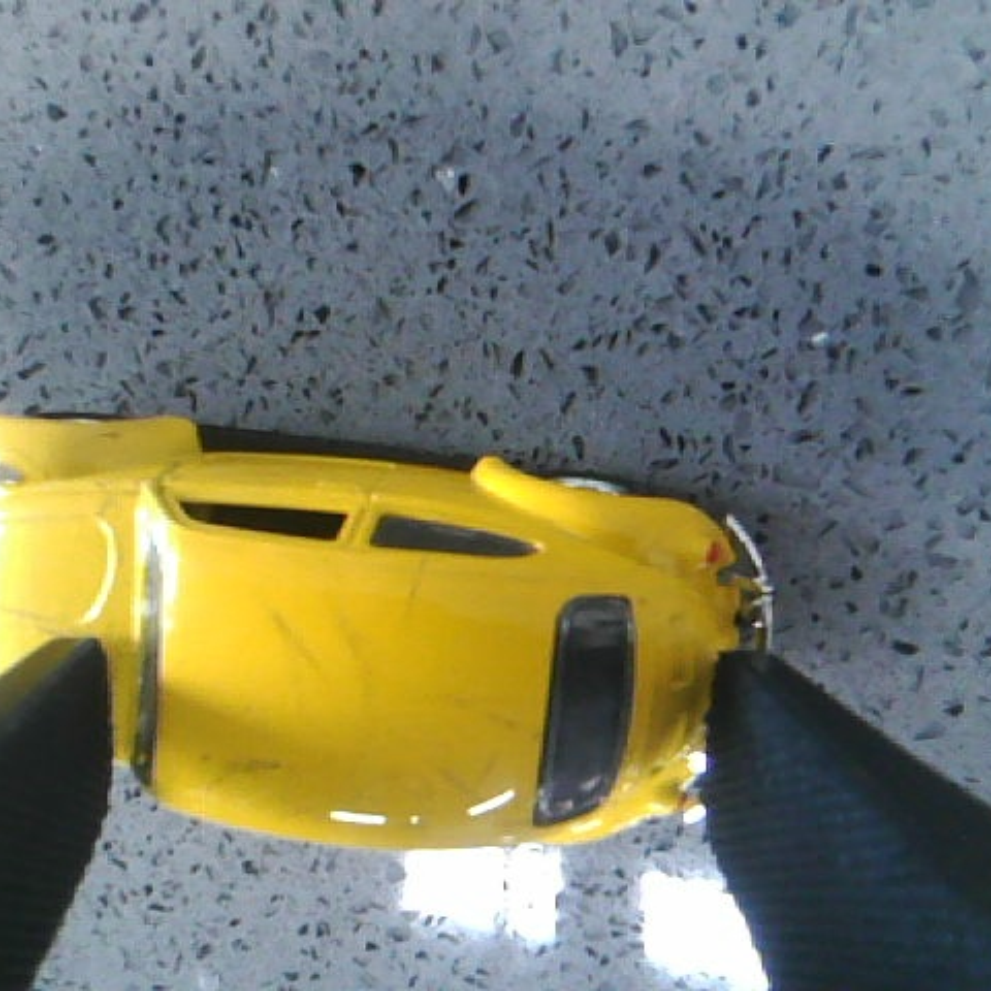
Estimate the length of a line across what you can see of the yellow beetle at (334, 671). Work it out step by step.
True size ≈ 4.4 cm
Endpoints: (314, 838), (361, 457)
Size in pixels = √((361 − 314)² + (838 − 457)²) = 384 px
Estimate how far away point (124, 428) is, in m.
0.124
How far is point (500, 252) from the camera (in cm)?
13.5
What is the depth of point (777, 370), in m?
0.132
